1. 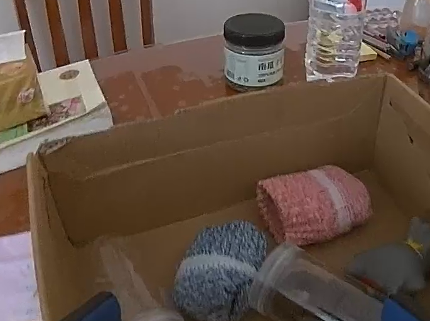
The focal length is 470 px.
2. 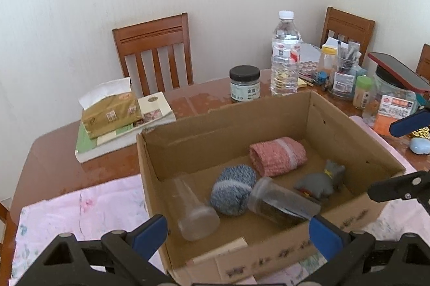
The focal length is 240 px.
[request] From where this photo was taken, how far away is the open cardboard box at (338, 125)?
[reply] 34.4 cm.
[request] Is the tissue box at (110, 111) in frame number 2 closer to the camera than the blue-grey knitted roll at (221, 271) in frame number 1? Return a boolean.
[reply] False
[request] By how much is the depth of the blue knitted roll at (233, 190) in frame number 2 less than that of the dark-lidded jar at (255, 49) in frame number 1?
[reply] 18.8 cm.
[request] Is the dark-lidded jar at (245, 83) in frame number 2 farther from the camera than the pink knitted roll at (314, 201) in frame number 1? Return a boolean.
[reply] True
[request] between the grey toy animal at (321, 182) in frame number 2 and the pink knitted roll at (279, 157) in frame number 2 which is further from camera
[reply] The pink knitted roll.
